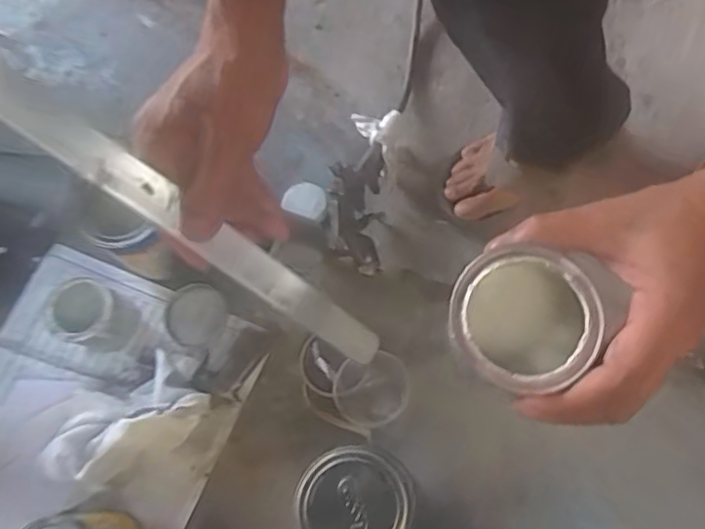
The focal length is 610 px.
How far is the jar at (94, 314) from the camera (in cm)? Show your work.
Edges: (51, 299), (137, 331)
Actual size ≈ 10.8 cm
Apparent size = √((137 - 51)² + (331 - 299)²) = 92 px
Distance from the camera = focal length × actual size / apparent size = 610 × 10.8 / 92 = 71.6 cm
